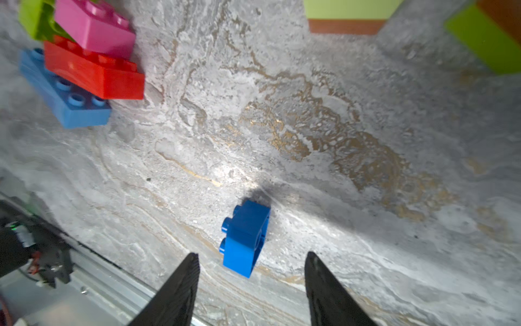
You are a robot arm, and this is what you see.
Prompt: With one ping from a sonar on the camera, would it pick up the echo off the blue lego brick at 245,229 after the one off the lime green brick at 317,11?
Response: yes

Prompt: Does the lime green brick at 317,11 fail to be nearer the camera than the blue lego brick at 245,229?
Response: no

